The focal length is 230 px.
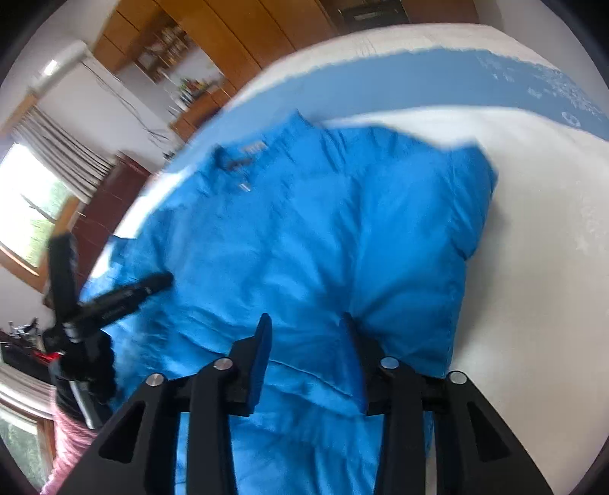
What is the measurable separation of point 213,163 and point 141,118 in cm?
273.4

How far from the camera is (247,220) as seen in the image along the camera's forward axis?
189 mm

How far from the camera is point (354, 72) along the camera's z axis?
33.4 centimetres

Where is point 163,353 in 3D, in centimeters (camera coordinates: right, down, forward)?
(-12.4, 8.4, 16.9)

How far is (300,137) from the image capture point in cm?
22.5

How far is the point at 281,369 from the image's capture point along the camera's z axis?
11.1 cm

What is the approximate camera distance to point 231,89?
5.712 ft

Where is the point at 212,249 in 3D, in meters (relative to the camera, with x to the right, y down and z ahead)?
(-0.079, -0.008, 0.193)

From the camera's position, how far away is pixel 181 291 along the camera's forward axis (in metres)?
0.19

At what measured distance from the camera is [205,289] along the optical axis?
6.78 inches

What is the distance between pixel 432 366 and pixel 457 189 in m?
0.09

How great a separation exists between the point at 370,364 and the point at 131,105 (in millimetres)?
3102

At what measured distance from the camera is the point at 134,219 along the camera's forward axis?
1.871 feet

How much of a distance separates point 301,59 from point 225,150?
0.58 meters

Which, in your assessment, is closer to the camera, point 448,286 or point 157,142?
point 448,286

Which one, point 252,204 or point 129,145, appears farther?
point 129,145

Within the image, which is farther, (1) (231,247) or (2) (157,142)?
(2) (157,142)
